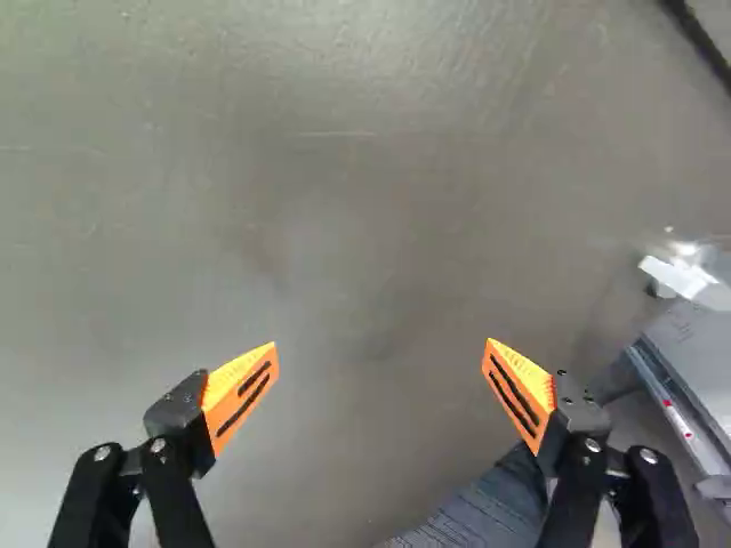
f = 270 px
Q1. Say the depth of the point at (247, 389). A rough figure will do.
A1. about 15 cm

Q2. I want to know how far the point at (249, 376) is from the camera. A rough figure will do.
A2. about 15 cm

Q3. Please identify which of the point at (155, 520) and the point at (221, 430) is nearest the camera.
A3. the point at (155, 520)

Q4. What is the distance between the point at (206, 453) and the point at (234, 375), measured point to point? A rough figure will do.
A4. about 4 cm

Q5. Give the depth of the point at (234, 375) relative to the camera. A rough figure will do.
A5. about 14 cm

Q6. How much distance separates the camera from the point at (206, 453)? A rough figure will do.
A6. about 12 cm

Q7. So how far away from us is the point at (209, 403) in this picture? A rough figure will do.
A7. about 12 cm

